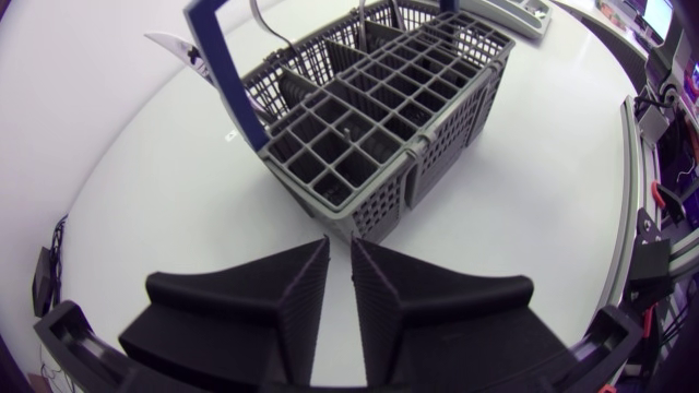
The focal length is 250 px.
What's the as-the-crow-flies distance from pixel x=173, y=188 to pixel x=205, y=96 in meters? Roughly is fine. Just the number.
0.19
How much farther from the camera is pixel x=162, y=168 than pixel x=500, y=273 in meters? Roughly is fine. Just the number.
0.15
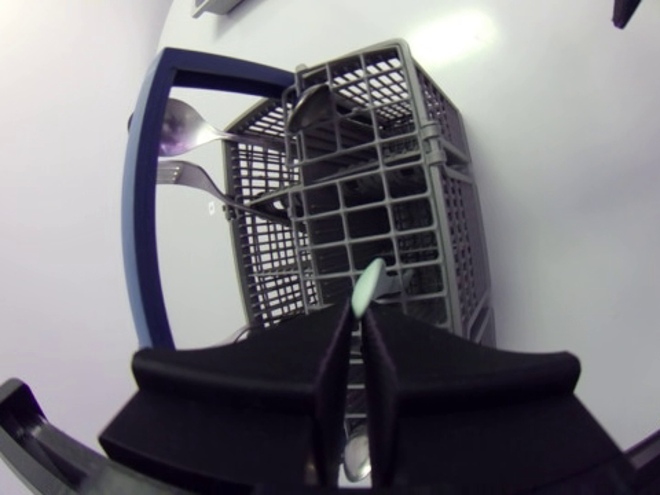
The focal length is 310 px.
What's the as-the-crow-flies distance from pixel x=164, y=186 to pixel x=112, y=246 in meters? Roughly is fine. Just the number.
0.18
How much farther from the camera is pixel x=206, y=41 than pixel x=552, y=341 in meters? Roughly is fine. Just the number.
0.23
